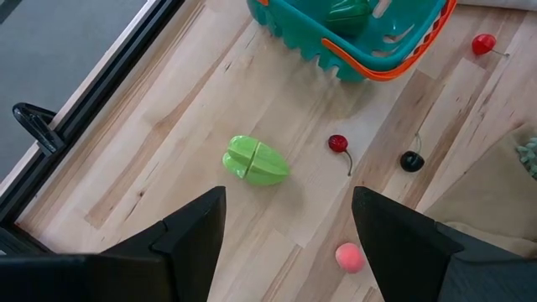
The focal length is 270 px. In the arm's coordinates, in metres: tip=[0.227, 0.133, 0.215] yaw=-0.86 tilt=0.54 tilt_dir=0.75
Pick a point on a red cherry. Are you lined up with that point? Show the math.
Red cherry: at (338, 143)
Where the gripper would land: (283, 203)
Offset right in the image ≈ 0.068 m
Offset up in the image ≈ 0.073 m
Image right, in the arm's axes = (cos(yaw), sin(yaw)) = (cos(-0.86), sin(-0.86)) = (0.652, -0.758)
Image up, in the arm's axes = (-sin(yaw), cos(yaw)) = (0.758, 0.652)
Move = offset right × image right + offset up × image up = 0.068 × (0.652, -0.758) + 0.073 × (0.758, 0.652) = (0.100, -0.004) m
Target = tip + move = (0.227, 0.133) + (0.100, -0.004) = (0.327, 0.129) m
Length of the move = √(0.100² + (-0.004)²) = 0.100 m
Lined up (within 0.02 m)? 0.100 ≥ 0.02, so no
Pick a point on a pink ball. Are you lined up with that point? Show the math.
Pink ball: at (349, 257)
Where the gripper would land: (283, 203)
Offset right in the image ≈ 0.074 m
Offset up in the image ≈ -0.060 m
Image right, in the arm's axes = (cos(yaw), sin(yaw)) = (cos(-0.86), sin(-0.86)) = (0.652, -0.758)
Image up, in the arm's axes = (-sin(yaw), cos(yaw)) = (0.758, 0.652)
Move = offset right × image right + offset up × image up = 0.074 × (0.652, -0.758) + (-0.060) × (0.758, 0.652) = (0.003, -0.095) m
Target = tip + move = (0.227, 0.133) + (0.003, -0.095) = (0.230, 0.038) m
Length of the move = √(0.003² + (-0.095)²) = 0.095 m
Lined up (within 0.02 m)? 0.095 ≥ 0.02, so no
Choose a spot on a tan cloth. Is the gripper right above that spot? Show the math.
Tan cloth: at (485, 206)
Where the gripper would land: (283, 203)
Offset right in the image ≈ 0.249 m
Offset up in the image ≈ -0.005 m
Image right, in the arm's axes = (cos(yaw), sin(yaw)) = (cos(-0.86), sin(-0.86)) = (0.652, -0.758)
Image up, in the arm's axes = (-sin(yaw), cos(yaw)) = (0.758, 0.652)
Move = offset right × image right + offset up × image up = 0.249 × (0.652, -0.758) + (-0.005) × (0.758, 0.652) = (0.159, -0.192) m
Target = tip + move = (0.227, 0.133) + (0.159, -0.192) = (0.386, -0.059) m
Length of the move = √(0.159² + (-0.192)²) = 0.249 m
Lined up (within 0.02 m)? 0.249 ≥ 0.02, so no
